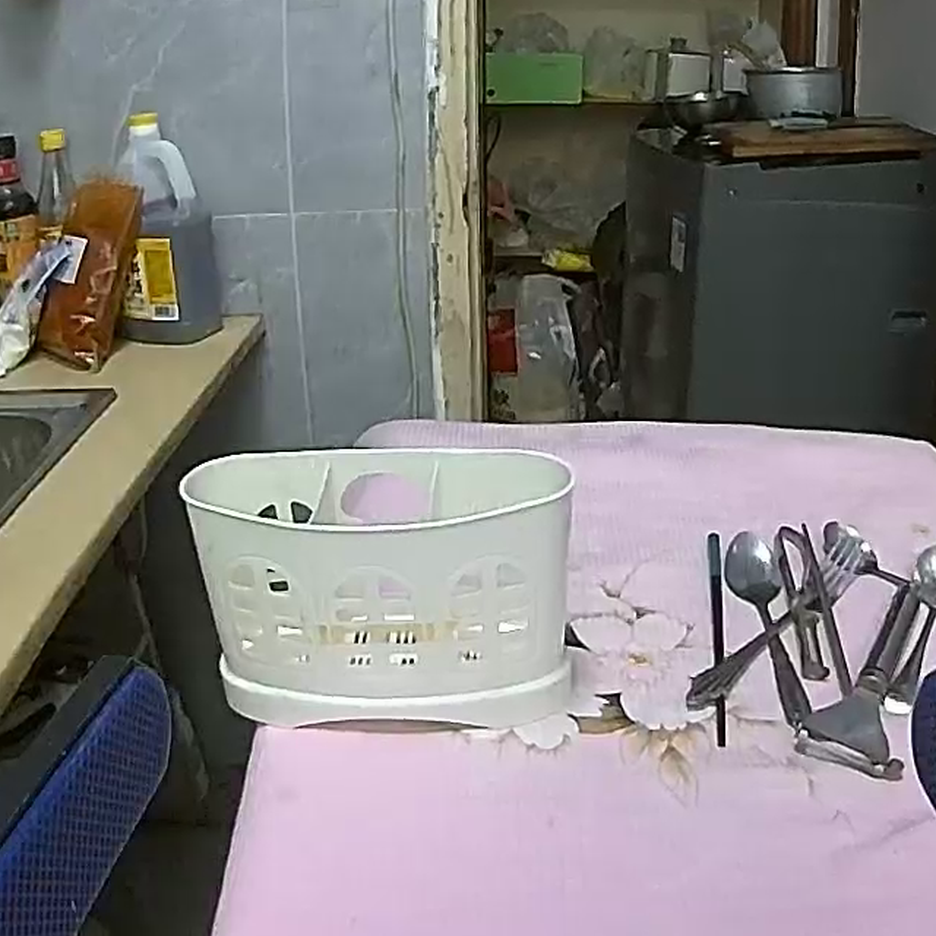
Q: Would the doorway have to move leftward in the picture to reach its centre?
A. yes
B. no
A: A
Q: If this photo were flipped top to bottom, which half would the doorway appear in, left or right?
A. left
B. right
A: B
